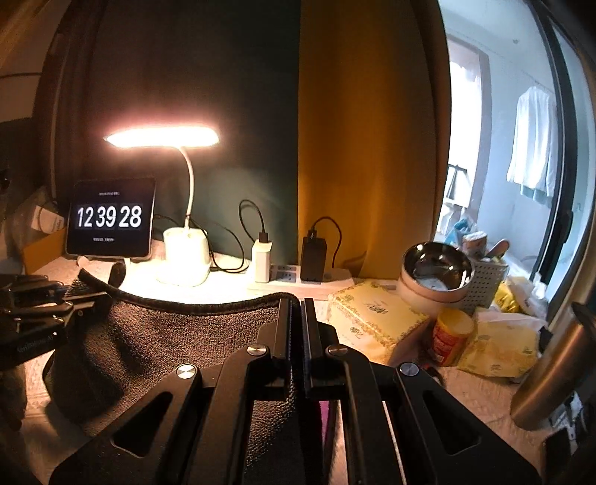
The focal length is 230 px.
How big is the depth gap between pixel (312, 106) and the tissue box seen at (373, 321)?
=> Around 8 centimeters deeper.
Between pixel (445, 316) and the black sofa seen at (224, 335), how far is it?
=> I'd need a view that shows the black sofa, and this one doesn't.
